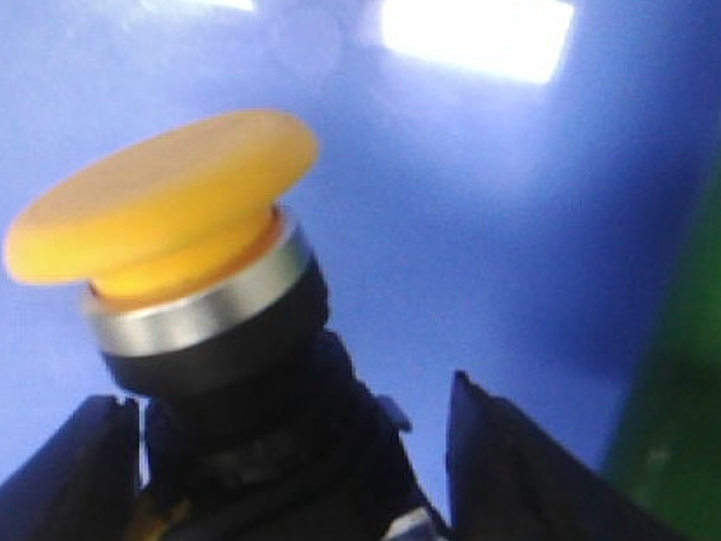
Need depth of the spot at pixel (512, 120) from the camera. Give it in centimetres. 20 centimetres.
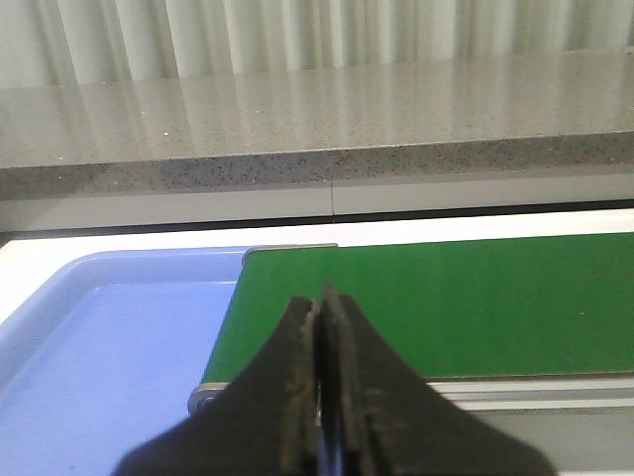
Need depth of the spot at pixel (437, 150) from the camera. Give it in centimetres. 55 centimetres.
